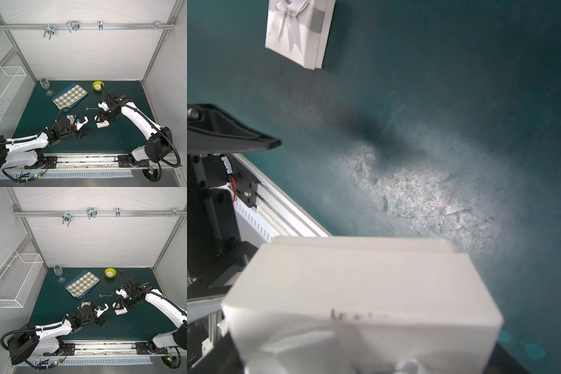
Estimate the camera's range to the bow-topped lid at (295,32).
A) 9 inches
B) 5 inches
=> A
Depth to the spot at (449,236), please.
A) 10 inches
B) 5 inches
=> A
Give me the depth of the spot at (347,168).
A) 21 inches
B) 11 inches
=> B
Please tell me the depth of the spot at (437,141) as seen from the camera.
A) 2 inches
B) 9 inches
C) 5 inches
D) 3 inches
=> B
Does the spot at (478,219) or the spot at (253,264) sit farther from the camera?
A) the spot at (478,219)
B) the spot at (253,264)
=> A
